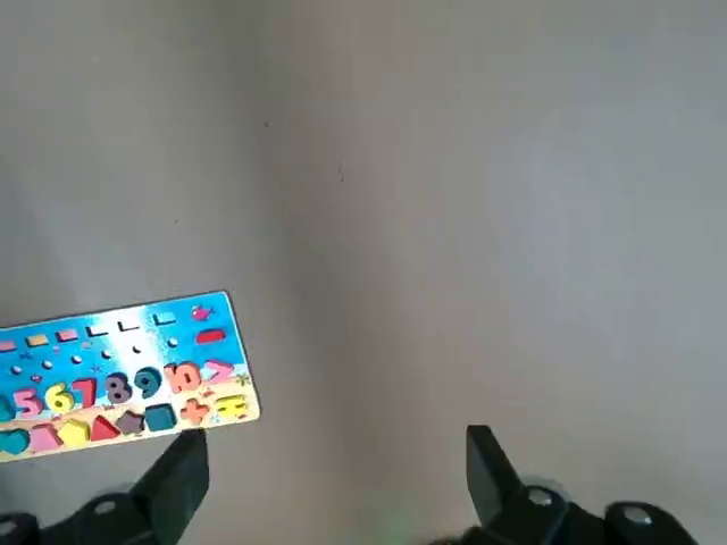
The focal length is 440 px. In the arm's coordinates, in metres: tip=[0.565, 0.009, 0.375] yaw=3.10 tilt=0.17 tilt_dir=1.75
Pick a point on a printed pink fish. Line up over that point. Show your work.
Printed pink fish: at (200, 312)
Spot straight below the gripper: (347, 234)
Offset right in the picture ≈ -0.179 m
Offset up in the picture ≈ -0.093 m
Picture right, in the arm's axes = (cos(yaw), sin(yaw)) = (cos(3.10), sin(3.10)) = (-0.999, 0.042)
Picture up, in the arm's axes = (-sin(yaw), cos(yaw)) = (-0.042, -0.999)
Move = offset right · picture right + offset up · picture up = -0.179 · (-0.999, 0.042) + (-0.093) · (-0.042, -0.999) = (0.183, 0.085) m
New position = tip + move = (0.565, 0.009) + (0.183, 0.085) = (0.748, 0.094) m
Distance to move = √(0.183² + 0.085²) = 0.202 m
Already lined up (within 0.02 m)? 0.202 ≥ 0.02, so no
